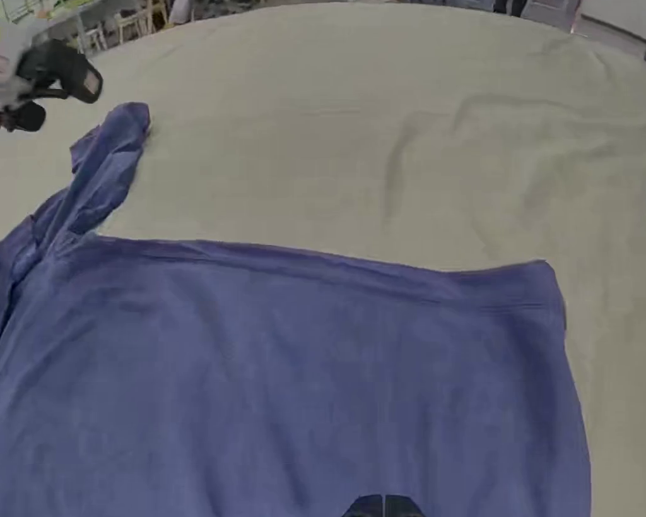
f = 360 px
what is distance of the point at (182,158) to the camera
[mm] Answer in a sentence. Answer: The point at (182,158) sits 341 mm from the camera.
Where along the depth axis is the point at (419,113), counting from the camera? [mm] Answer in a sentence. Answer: Along the camera's viewing axis, the point at (419,113) is 348 mm out.
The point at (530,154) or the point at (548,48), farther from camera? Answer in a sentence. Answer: Of the point at (530,154) and the point at (548,48), the camera is farther from the point at (548,48).
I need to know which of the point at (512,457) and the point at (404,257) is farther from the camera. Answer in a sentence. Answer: Comparing how far the point at (512,457) and the point at (404,257) are from the camera, the farther is the point at (404,257).
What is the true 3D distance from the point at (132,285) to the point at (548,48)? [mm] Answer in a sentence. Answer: The point at (548,48) lies at a distance from the point at (132,285) of about 832 mm.
